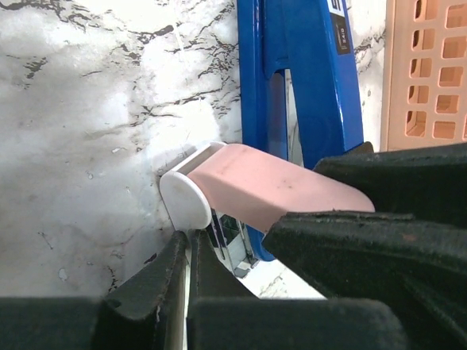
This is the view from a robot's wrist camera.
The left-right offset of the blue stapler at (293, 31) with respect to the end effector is 0.044 metres right.
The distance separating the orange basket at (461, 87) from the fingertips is 0.243 metres.
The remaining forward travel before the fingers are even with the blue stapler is 0.061 metres.
